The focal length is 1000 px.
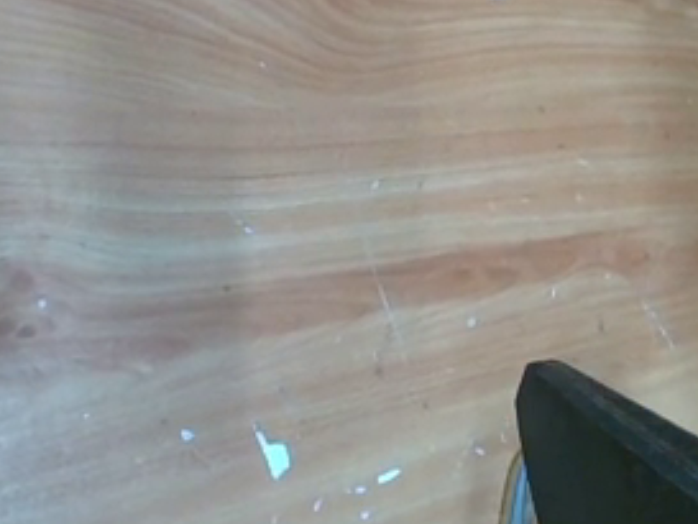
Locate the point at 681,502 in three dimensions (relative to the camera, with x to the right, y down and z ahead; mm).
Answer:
(32, 23, 100)

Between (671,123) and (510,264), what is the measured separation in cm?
10.1

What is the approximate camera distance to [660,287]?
377 mm

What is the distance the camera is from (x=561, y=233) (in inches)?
13.34

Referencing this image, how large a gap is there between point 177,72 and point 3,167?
0.168ft

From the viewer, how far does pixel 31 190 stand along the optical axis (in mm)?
217

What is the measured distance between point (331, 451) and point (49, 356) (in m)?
0.089

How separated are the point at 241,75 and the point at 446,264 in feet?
0.293

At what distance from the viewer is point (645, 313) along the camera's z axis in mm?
371

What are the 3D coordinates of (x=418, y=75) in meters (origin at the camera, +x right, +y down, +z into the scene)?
(0.019, -0.055, 0.295)

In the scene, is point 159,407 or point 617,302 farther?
point 617,302

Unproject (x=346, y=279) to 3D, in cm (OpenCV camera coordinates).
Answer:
(-0.1, 0.5, 27.9)

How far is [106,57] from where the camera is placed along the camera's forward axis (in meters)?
0.229

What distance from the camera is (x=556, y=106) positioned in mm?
336

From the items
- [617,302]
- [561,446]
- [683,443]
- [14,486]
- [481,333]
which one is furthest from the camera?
[617,302]

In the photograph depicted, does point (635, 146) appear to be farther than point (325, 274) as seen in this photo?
Yes

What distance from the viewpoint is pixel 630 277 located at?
1.198 feet

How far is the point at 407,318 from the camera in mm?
294

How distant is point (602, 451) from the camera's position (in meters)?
0.121

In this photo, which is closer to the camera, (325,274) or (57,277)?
(57,277)

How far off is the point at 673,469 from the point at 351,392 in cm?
18.0

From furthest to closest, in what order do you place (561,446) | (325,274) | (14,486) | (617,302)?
(617,302) > (325,274) > (14,486) > (561,446)

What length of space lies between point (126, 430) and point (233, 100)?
87 mm
